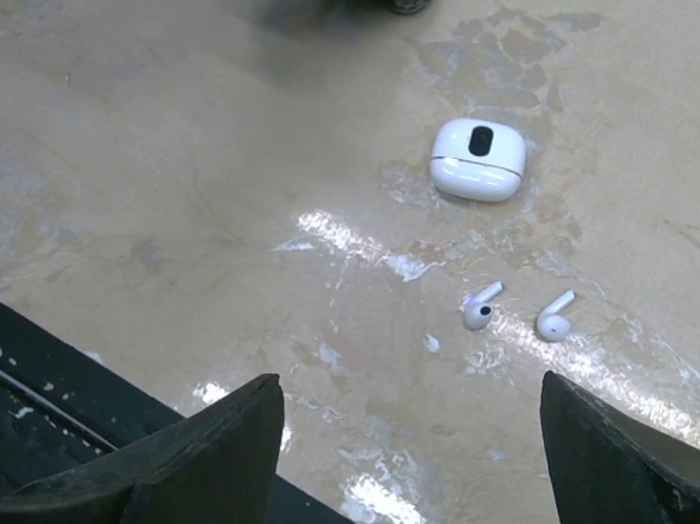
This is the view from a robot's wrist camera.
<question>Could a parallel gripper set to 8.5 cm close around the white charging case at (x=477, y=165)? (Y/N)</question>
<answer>Y.</answer>
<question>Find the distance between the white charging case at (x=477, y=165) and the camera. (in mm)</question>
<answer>303</answer>
